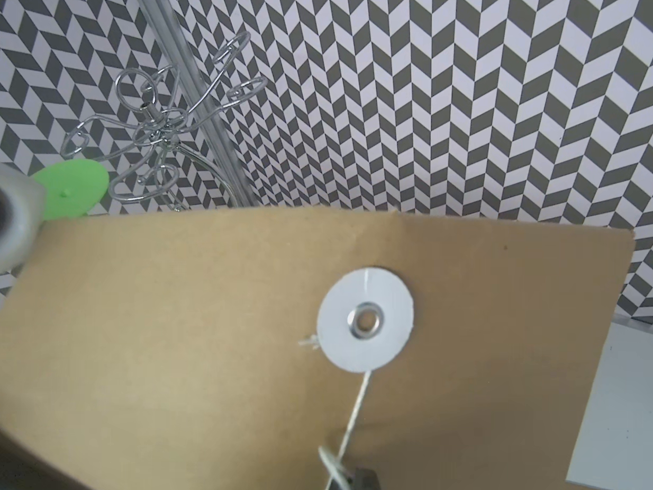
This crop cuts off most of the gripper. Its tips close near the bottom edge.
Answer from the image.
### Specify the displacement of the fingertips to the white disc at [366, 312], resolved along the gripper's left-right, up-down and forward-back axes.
Right by 0.4cm / up by 4.7cm / forward by 0.8cm.

